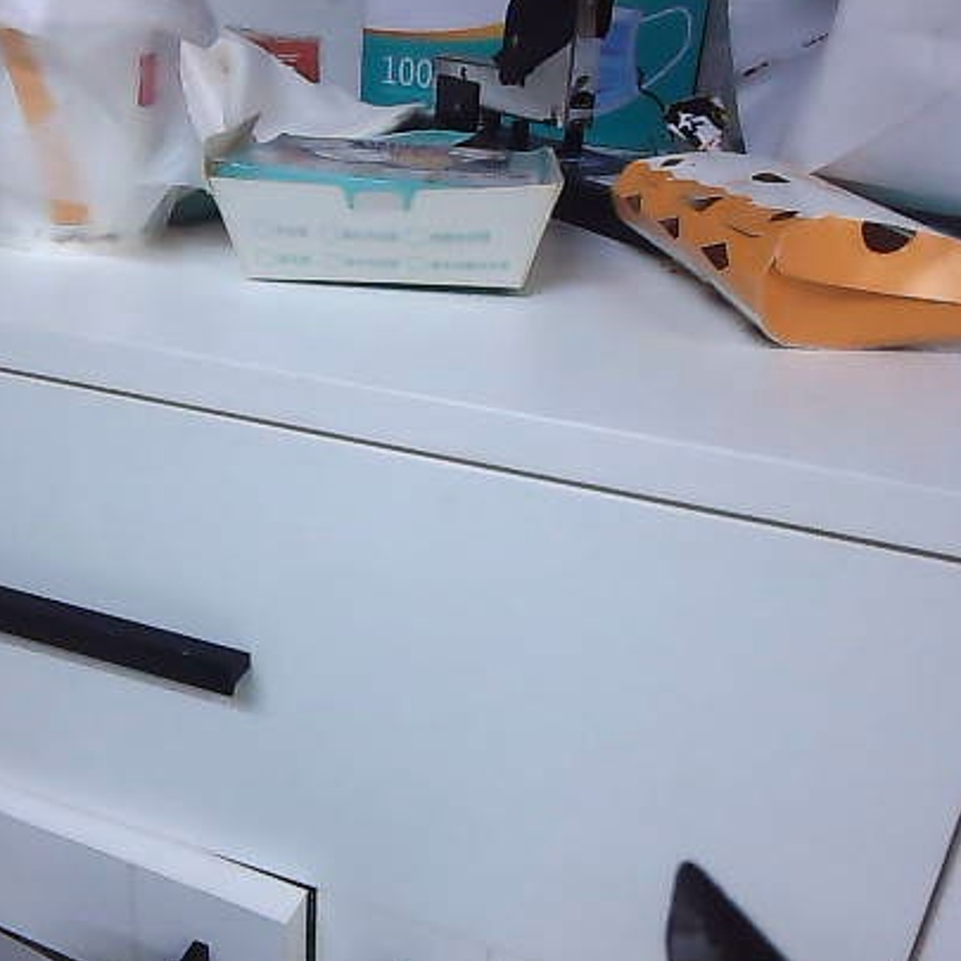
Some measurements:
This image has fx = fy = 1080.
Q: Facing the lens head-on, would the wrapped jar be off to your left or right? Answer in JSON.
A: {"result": "right"}
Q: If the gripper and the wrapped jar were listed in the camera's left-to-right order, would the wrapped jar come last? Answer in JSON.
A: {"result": "no"}
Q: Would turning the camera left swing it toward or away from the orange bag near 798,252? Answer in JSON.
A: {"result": "away from"}
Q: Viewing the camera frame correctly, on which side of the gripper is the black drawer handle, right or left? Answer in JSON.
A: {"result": "left"}
